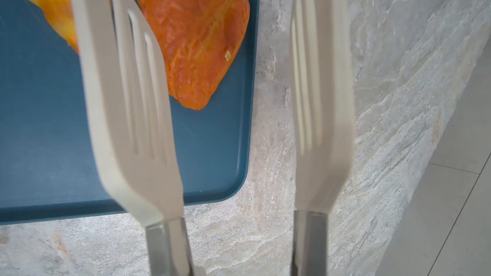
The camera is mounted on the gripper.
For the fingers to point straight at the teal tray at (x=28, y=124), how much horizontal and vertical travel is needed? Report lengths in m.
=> Adjust 0.171 m to the left and 0.040 m up.
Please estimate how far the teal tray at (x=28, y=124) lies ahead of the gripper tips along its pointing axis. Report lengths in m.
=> That'd be 0.099 m.
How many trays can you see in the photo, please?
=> There is one tray in the photo.
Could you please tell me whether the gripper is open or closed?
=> It is open.
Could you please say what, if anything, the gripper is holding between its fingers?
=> The gripper isn't holding anything between its fingers.
